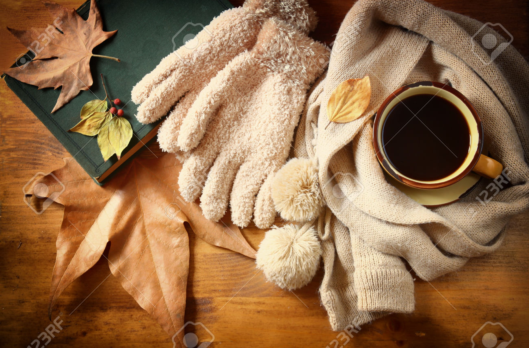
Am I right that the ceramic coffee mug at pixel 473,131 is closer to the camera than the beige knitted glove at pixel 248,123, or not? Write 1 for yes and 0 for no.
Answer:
1
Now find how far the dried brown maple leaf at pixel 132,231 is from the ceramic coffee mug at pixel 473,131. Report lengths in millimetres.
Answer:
347
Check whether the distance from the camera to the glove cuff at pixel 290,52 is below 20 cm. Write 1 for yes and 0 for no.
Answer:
0
